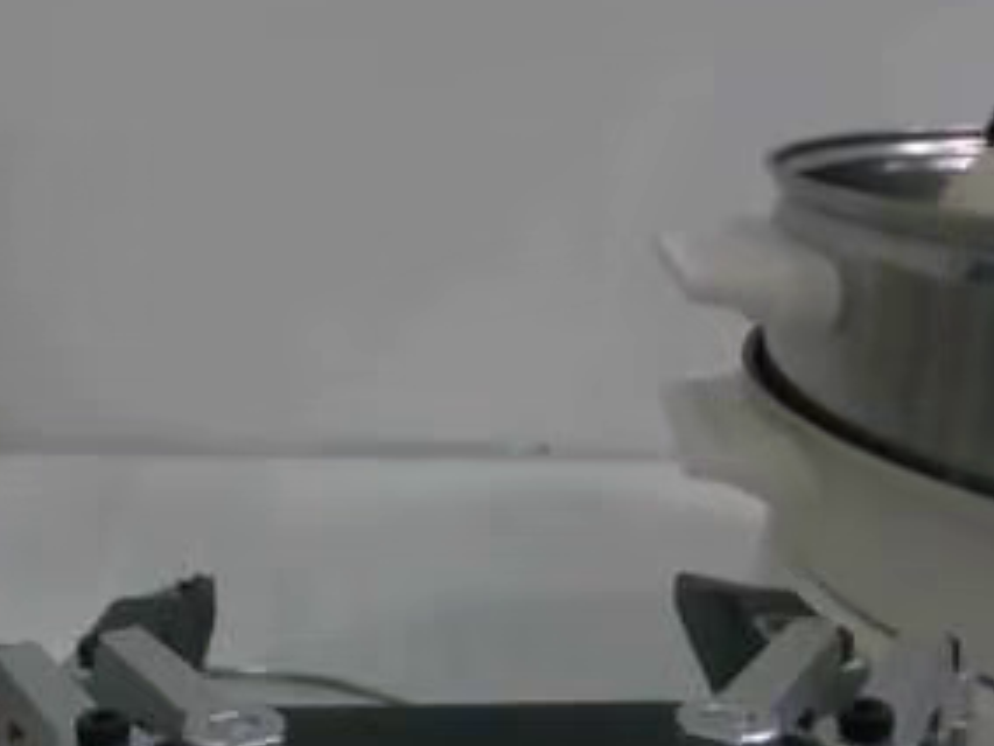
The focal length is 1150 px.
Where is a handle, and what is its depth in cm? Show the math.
Pixel: (740, 267)
Endpoints: (668, 266), (839, 278)
Size in pixels = √((839 - 668)² + (278 - 266)²) = 171 px
Physical size ≈ 5.2 cm
Depth = focal length × physical size / size in pixels = 1150 × 5.2 / 171 = 35.0 cm
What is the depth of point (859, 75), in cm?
65.1
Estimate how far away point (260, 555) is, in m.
0.589
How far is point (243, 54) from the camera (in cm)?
66.8
